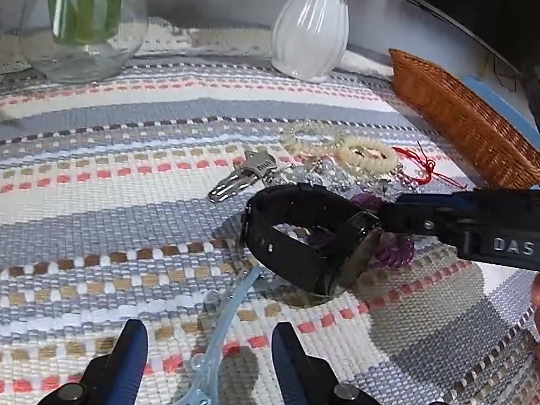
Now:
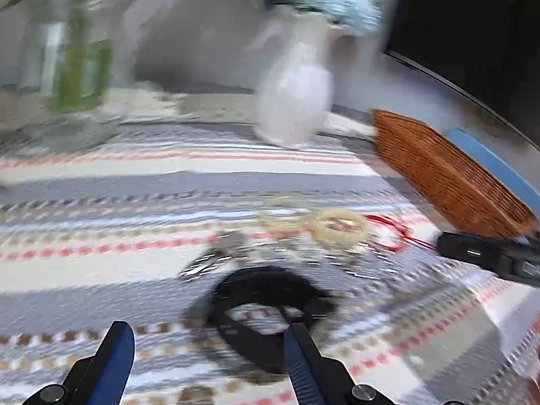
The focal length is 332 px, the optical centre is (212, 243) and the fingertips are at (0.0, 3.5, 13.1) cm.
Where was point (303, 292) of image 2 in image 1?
[341, 210]
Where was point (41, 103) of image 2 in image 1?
[48, 39]
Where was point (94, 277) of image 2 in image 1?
[115, 200]
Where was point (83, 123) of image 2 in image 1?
[94, 58]
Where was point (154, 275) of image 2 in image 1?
[180, 196]
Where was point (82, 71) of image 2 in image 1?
[92, 4]
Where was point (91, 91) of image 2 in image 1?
[101, 24]
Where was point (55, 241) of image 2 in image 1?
[72, 167]
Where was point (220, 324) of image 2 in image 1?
[259, 240]
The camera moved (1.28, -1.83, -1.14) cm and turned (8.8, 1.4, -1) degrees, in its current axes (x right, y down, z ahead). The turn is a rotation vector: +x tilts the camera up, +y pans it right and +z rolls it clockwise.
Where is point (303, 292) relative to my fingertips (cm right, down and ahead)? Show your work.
Match in image 1: (341, 210)
Lens distortion: too large to triangulate
Depth ≈ 19.1 cm
Right of the camera ≈ 5.4 cm
Down from the camera ≈ 2.9 cm
From the fingertips = (right, down, depth) - fingertips = (5.4, 2.9, 19.1) - (0.0, 3.5, 13.1) = (5.4, -0.6, 6.0) cm
Between the fingers? no
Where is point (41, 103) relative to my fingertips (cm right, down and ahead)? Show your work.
Match in image 1: (48, 39)
Lens distortion: too large to triangulate
Depth ≈ 25.0 cm
Right of the camera ≈ -15.4 cm
Down from the camera ≈ -12.6 cm
From the fingertips = (right, down, depth) - fingertips = (-15.4, -12.6, 25.0) - (0.0, 3.5, 13.1) = (-15.4, -16.1, 11.9) cm
Between the fingers? no
